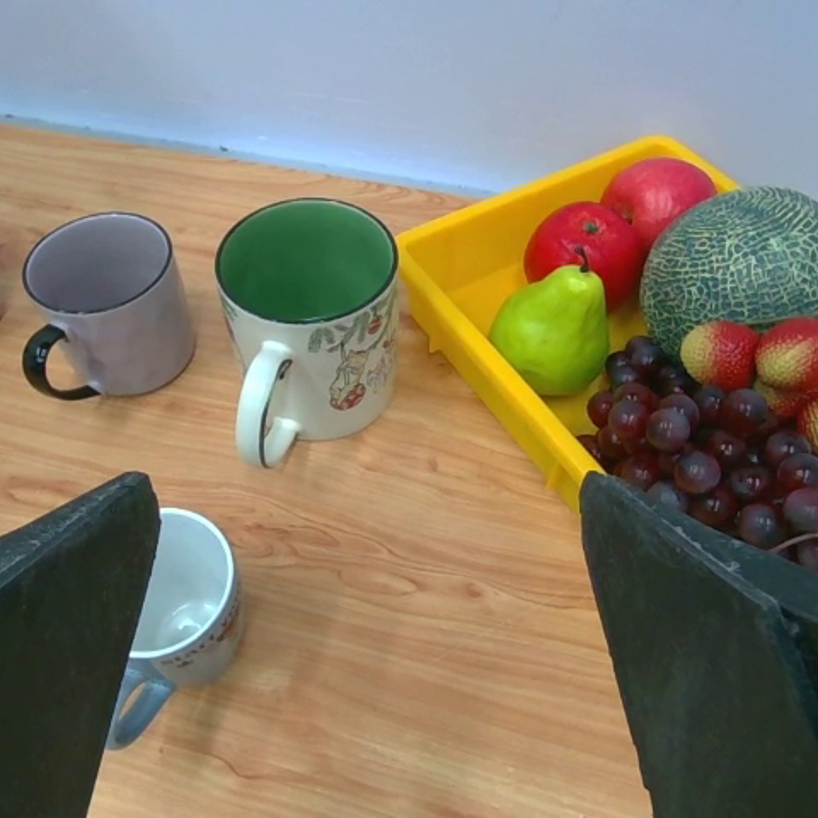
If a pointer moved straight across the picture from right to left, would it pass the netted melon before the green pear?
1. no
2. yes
2.
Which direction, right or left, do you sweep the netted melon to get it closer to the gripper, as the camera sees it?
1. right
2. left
2.
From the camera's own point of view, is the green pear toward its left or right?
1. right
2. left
1.
